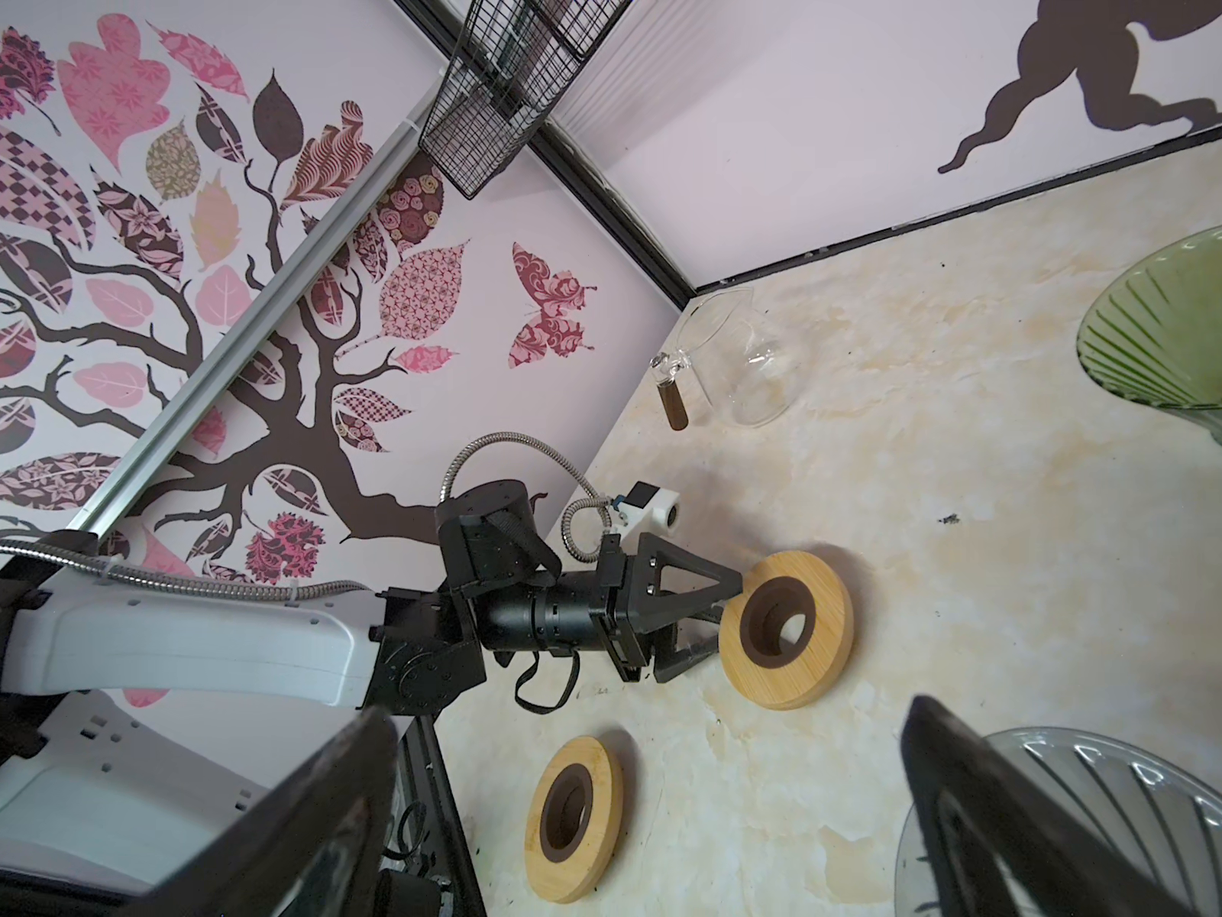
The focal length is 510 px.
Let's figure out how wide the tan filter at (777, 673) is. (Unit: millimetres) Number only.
88
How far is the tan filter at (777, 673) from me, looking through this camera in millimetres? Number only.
327
